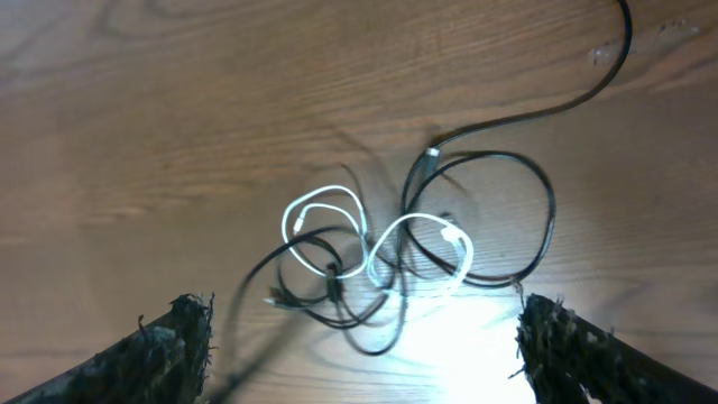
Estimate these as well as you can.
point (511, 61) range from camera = 35 centimetres
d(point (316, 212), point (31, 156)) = 47 centimetres
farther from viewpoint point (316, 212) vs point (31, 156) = point (31, 156)
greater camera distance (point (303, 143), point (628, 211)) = point (303, 143)
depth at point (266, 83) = 42 centimetres
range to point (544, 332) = 8 centimetres
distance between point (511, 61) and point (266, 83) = 26 centimetres
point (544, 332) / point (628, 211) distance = 34 centimetres
